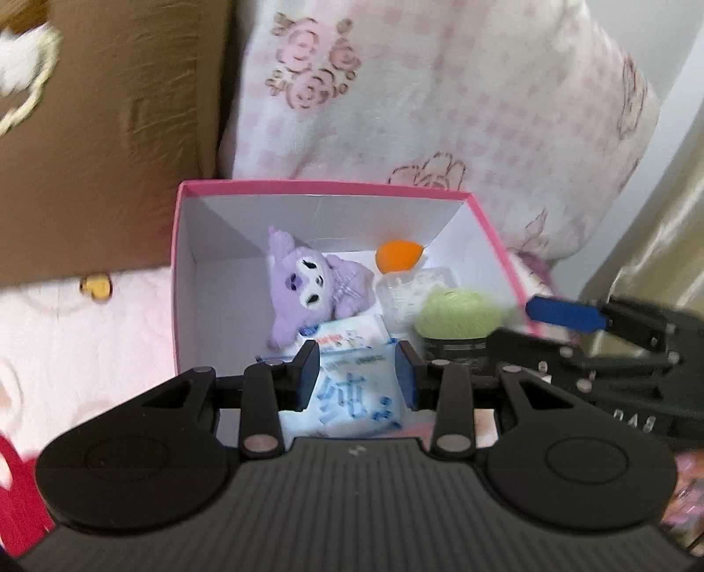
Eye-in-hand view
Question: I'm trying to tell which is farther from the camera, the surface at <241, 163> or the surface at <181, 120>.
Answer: the surface at <241, 163>

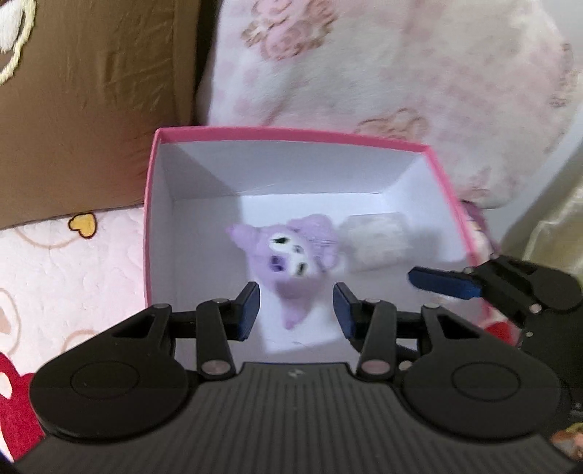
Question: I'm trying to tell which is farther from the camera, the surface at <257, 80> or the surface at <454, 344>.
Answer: the surface at <257, 80>

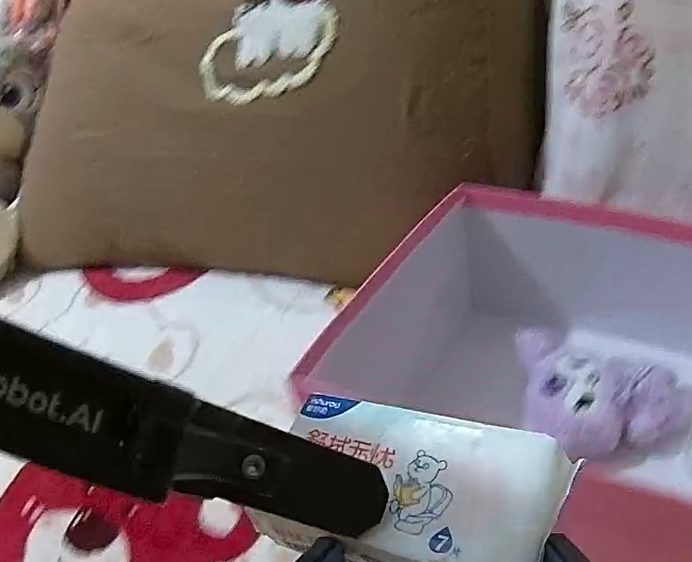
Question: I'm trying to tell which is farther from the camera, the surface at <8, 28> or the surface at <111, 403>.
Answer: the surface at <8, 28>

